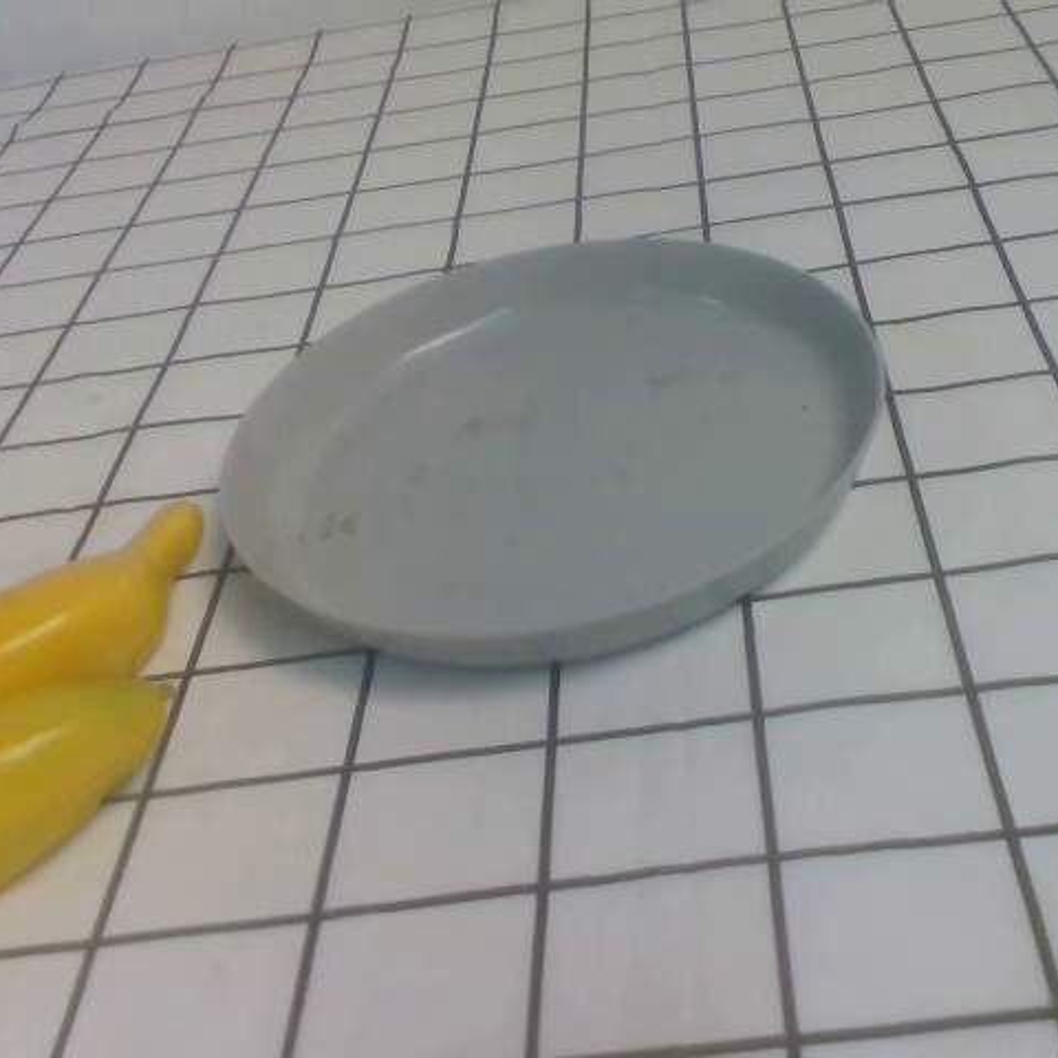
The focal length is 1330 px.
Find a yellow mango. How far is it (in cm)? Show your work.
Position in the image: (87, 618)
Edge pixels: (73, 563), (130, 676)
Span in the image = sqrt((130 - 73)^2 + (676 - 563)^2) = 127 px
True span: about 3.2 cm
Distance = focal length * true span / span in the image = 1330 * 3.2 / 127 = 33.5 cm
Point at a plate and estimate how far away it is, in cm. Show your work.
Position in the image: (547, 457)
Edge pixels: (228, 527), (882, 382)
Span in the image = sqrt((882 - 228)^2 + (527 - 382)^2) = 670 px
True span: about 18.6 cm
Distance = focal length * true span / span in the image = 1330 * 18.6 / 670 = 36.9 cm
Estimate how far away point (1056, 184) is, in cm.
48.8
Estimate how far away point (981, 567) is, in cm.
33.8
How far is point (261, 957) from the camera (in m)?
0.278
